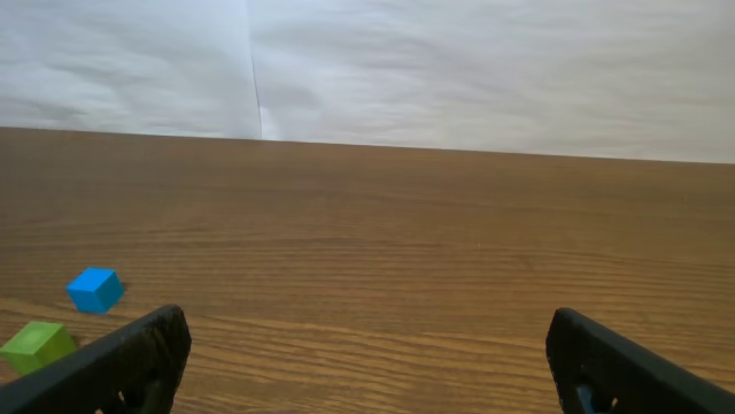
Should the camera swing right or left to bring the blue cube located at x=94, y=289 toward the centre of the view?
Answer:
left
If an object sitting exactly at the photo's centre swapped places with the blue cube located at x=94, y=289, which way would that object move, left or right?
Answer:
left
